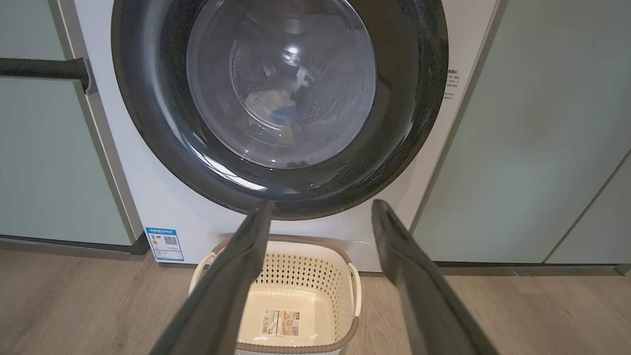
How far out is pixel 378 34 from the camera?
349 mm

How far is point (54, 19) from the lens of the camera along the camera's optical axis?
1.133ft

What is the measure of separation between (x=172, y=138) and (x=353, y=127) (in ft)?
0.973

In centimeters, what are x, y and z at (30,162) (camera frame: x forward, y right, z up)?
(48.3, -54.4, 2.7)

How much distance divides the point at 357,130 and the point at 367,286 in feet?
1.415

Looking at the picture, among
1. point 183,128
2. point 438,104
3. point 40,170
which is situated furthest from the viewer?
point 40,170

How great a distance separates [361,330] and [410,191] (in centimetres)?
32.5

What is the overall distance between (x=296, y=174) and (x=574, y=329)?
0.780 metres

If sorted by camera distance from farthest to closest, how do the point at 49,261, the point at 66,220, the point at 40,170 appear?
1. the point at 49,261
2. the point at 66,220
3. the point at 40,170

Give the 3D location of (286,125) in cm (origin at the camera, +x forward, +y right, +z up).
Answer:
(45.4, -5.0, 9.0)

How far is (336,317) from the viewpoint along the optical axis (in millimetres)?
555

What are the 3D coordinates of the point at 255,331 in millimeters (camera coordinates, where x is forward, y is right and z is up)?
(553, -124, -321)

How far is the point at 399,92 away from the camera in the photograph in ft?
1.248

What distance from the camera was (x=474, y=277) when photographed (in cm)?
71.8

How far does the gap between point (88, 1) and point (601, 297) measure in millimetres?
1302

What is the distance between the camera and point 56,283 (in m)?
0.624

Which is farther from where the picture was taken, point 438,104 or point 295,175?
point 295,175

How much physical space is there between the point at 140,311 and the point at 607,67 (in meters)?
1.005

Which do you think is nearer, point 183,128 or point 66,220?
point 183,128

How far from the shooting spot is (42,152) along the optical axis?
47.0 centimetres

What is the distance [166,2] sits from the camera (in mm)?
327

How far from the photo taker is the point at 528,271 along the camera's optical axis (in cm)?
75.0
